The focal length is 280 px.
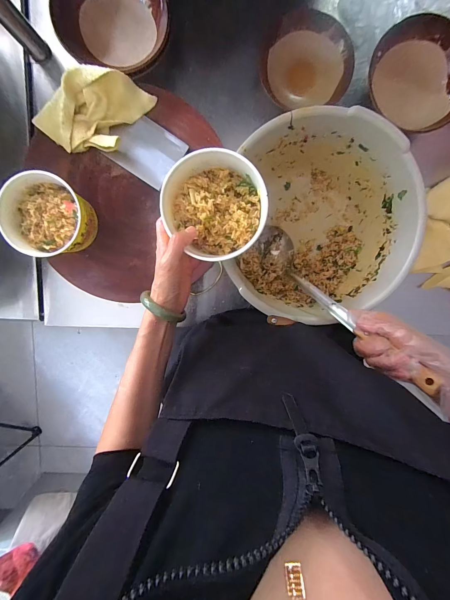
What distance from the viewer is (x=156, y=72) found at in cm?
51.2

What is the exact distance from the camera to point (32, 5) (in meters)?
0.538

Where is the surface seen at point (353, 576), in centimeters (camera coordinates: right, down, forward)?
(6.2, 13.4, 13.5)

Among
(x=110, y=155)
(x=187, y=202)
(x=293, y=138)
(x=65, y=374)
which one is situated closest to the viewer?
(x=187, y=202)

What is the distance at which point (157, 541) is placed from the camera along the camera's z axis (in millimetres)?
155

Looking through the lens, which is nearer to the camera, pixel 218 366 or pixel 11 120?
pixel 218 366

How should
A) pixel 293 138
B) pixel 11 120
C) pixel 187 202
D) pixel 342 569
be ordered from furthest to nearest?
pixel 11 120 → pixel 293 138 → pixel 187 202 → pixel 342 569

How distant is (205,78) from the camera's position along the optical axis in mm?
535

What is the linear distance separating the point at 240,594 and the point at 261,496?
0.147ft

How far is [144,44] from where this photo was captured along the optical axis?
506mm

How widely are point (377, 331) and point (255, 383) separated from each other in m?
0.219

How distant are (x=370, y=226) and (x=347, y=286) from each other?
0.123 metres

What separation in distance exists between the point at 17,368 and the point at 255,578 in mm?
1872

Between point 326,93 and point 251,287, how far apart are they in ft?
1.261

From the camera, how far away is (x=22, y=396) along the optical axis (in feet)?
5.202

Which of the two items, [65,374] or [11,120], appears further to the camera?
[65,374]

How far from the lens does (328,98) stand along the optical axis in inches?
20.04

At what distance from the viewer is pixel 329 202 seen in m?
0.568

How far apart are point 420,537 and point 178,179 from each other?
0.379 meters

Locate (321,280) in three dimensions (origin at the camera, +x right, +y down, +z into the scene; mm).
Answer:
(183, -37, 528)

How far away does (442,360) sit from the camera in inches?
12.74

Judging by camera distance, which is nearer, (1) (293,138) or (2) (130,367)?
(2) (130,367)

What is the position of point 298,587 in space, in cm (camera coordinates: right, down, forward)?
(3.5, 13.6, 13.2)
